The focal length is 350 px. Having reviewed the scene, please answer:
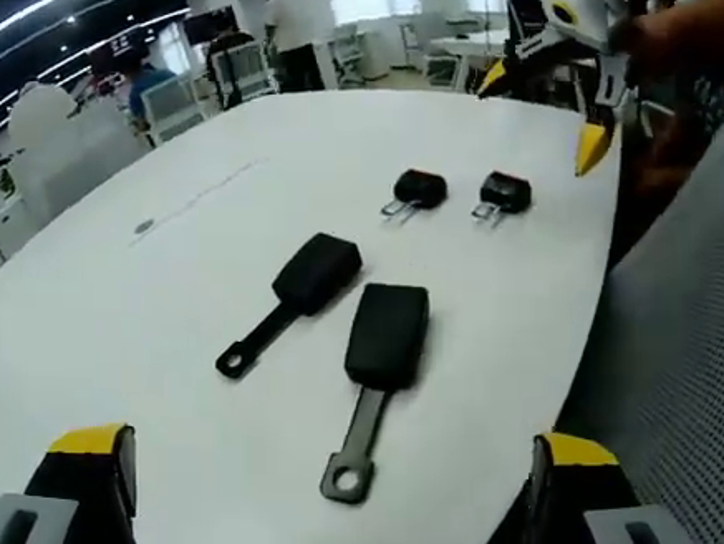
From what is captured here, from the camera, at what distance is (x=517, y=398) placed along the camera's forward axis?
20.0 centimetres

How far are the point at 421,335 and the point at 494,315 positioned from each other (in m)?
0.063

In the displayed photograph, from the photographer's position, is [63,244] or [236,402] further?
[63,244]

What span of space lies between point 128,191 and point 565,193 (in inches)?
33.64

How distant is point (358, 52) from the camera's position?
398.2cm

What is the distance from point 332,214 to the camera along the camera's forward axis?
399 millimetres

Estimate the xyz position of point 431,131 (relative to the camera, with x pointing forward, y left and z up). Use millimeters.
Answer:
(542, -119, 231)

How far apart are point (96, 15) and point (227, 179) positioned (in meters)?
6.175

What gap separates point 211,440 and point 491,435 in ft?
0.617

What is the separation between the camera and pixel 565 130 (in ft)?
1.580

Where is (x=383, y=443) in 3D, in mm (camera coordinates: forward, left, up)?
(198, -15, -106)

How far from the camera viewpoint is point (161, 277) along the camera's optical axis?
0.374 m

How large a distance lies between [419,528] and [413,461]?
1.67 inches

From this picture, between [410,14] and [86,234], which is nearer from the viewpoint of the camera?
[86,234]

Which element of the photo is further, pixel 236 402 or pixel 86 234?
pixel 86 234

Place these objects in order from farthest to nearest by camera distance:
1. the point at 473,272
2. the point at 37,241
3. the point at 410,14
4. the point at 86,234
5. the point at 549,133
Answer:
the point at 410,14, the point at 37,241, the point at 86,234, the point at 549,133, the point at 473,272

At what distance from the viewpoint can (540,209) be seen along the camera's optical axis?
1.106ft

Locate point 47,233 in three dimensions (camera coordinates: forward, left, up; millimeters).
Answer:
(657, 845, 100)

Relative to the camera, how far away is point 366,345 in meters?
0.231

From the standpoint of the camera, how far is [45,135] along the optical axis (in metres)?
0.793

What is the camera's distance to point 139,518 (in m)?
0.164

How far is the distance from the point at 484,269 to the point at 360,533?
0.739 feet

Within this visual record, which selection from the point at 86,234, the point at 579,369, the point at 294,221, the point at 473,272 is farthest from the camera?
the point at 86,234
